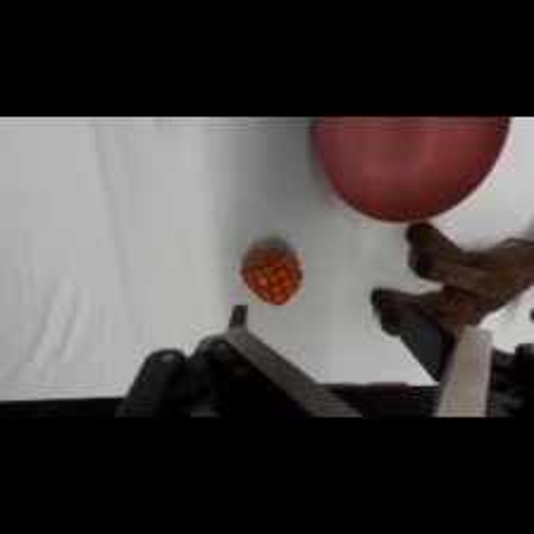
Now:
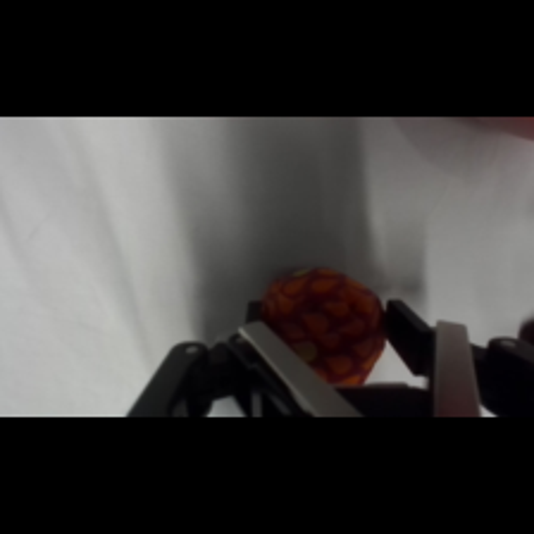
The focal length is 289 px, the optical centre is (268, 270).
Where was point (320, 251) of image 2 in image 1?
[276, 240]
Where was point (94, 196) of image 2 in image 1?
[172, 199]
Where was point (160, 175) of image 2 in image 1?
[205, 194]
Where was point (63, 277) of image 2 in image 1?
[150, 235]
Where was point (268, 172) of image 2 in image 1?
[255, 200]
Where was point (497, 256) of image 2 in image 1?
[359, 254]
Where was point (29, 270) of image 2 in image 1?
[134, 229]
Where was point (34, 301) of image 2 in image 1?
[133, 244]
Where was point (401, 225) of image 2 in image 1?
[315, 233]
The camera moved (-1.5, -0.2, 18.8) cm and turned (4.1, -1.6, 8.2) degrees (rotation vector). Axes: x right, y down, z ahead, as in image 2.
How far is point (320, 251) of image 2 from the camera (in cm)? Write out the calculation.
In image 1: (276, 240)
Lens distortion: small
With the camera's turn undone = (276, 240) rotated by (-4.1, 1.6, -8.2) degrees = (281, 259)
Shift in x = 281 - 320 = -39 px
Pixels from centre = 281 - 268 = 13 px
Depth = (focal length · move right - pixels from centre · move ahead) / shift = (289 · (-1.5) - 13 · 18.8) / (-39) = (-433.5 - 244.4) / (-39) = -677.9 / (-39) = 17.4 cm
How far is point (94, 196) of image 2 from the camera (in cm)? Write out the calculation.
In image 1: (172, 199)
Lens distortion: small
With the camera's turn undone = (172, 199) rotated by (-4.1, 1.6, -8.2) degrees = (175, 234)
Shift in x = 175 - 94 = 81 px
Pixels from centre = 175 - 268 = -93 px
Depth = (focal length · move right - pixels from centre · move ahead) / shift = (289 · (-1.5) - (-93) · 18.8) / 81 = (-433.5 - (-1748.4)) / 81 = 1314.9 / 81 = 16.2 cm
